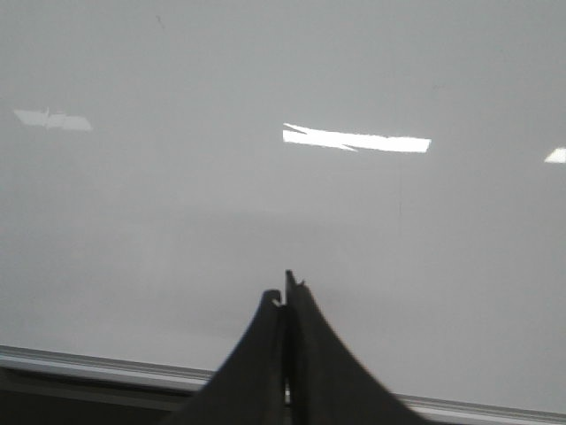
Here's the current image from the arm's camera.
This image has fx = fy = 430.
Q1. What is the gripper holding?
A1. Nothing that can be seen.

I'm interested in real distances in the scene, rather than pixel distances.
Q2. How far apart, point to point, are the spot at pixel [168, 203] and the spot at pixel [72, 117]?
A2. 105 millimetres.

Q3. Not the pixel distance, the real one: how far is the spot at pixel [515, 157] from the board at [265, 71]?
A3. 205 millimetres.

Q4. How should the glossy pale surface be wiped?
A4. Gently, with a soft, clean cloth.

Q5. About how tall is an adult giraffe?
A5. An adult giraffe is usually about 4 to 6 metres tall.

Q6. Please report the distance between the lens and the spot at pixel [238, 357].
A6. 81 millimetres.

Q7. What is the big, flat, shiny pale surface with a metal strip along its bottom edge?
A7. It looks like a whiteboard.

